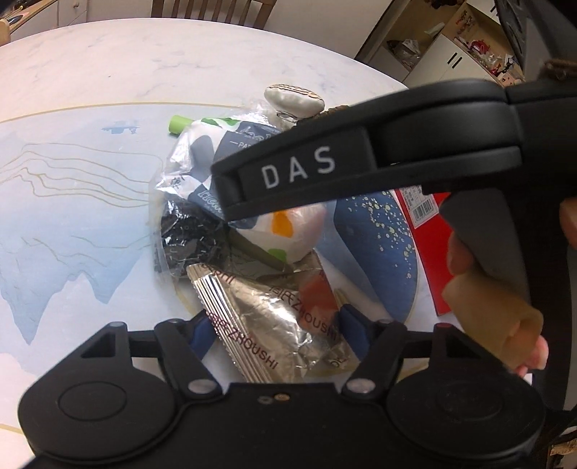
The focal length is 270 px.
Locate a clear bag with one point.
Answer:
(288, 231)

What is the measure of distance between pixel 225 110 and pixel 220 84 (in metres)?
0.056

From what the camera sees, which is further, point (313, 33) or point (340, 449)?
point (313, 33)

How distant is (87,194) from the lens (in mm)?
165

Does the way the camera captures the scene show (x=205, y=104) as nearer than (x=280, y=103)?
No

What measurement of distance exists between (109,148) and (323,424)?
24.7 cm

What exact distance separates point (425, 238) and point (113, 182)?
0.301 m

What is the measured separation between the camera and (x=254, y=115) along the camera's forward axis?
234mm

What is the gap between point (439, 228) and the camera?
0.241 meters

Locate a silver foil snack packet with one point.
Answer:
(274, 310)

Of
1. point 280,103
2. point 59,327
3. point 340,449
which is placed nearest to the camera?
point 340,449

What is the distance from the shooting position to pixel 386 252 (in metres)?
0.248

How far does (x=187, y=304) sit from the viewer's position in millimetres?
163

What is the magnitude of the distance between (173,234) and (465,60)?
2.571 metres

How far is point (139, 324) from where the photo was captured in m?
0.145

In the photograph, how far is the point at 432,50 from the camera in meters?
1.709

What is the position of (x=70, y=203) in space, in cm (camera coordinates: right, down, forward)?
(-16.3, -3.3, 15.6)

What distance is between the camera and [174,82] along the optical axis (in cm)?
25.4

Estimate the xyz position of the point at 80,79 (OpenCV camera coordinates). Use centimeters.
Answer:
(-24.8, -20.3, 20.9)
